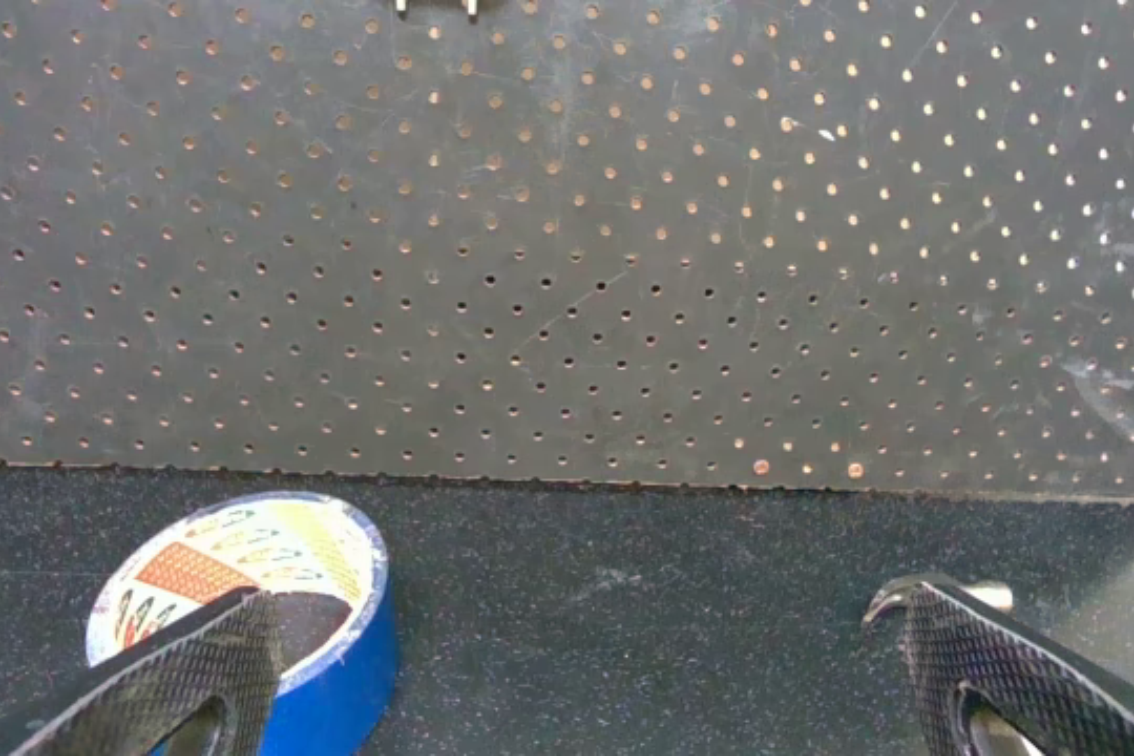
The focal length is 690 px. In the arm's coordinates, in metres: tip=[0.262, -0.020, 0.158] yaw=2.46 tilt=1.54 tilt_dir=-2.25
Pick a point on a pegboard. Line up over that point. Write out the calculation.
Pegboard: pixel (809, 242)
Where the gripper would land: below the picture
Gap right in the picture ≈ 0.098 m
Gap up in the picture ≈ 0.240 m
Picture right, in the arm's axes = (cos(yaw), sin(yaw)) = (cos(2.46), sin(2.46)) = (-0.777, 0.630)
Picture up, in the arm's axes = (-sin(yaw), cos(yaw)) = (-0.630, -0.777)
Move = gap right * picture right + gap up * picture up = 0.098 * (-0.777, 0.630) + 0.240 * (-0.630, -0.777) = (-0.227, -0.125) m
Goal = tip + move = (0.262, -0.020) + (-0.227, -0.125) = (0.035, -0.145) m
Distance to move = sqrt((-0.227)^2 + (-0.125)^2) = 0.259 m
Lined up to begin with (within 0.02 m)? 0.259 >= 0.02, so no
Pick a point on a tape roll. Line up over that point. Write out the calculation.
Tape roll: pixel (286, 542)
Where the gripper would land: below the picture
Gap right in the picture ≈ -0.112 m
Gap up in the picture ≈ 0.127 m
Picture right, in the arm's axes = (cos(yaw), sin(yaw)) = (cos(2.46), sin(2.46)) = (-0.777, 0.630)
Picture up, in the arm's axes = (-sin(yaw), cos(yaw)) = (-0.630, -0.777)
Move = gap right * picture right + gap up * picture up = -0.112 * (-0.777, 0.630) + 0.127 * (-0.630, -0.777) = (0.007, -0.169) m
Goal = tip + move = (0.262, -0.020) + (0.007, -0.169) = (0.269, -0.189) m
Distance to move = sqrt(0.007^2 + (-0.169)^2) = 0.169 m
Lined up to begin with (within 0.02 m)? 0.169 >= 0.02, so no
